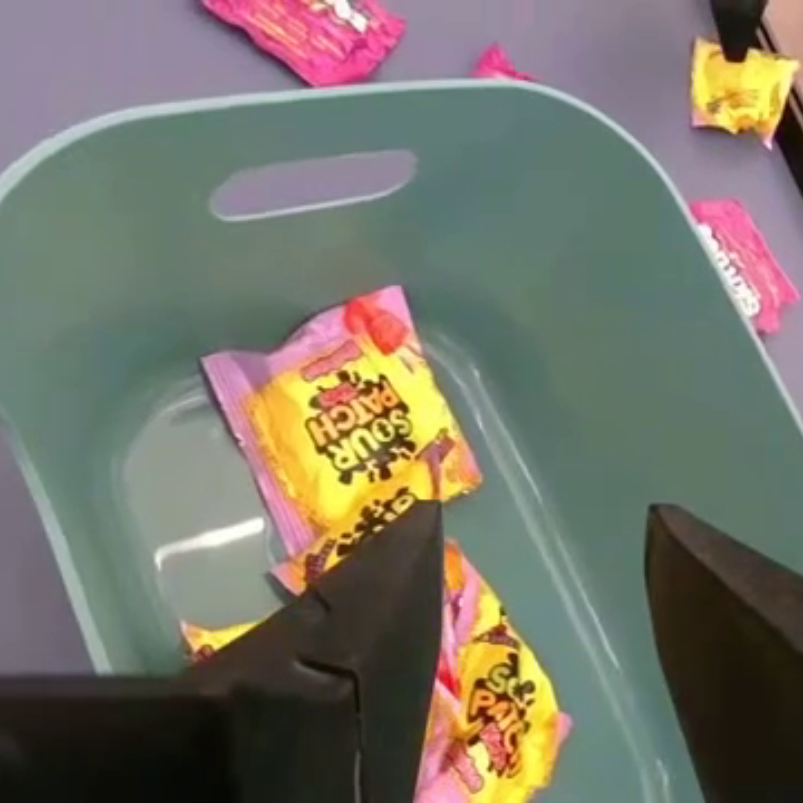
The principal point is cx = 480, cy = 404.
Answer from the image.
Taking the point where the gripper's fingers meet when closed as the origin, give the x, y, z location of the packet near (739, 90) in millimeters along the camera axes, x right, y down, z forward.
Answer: (146, -212, 333)
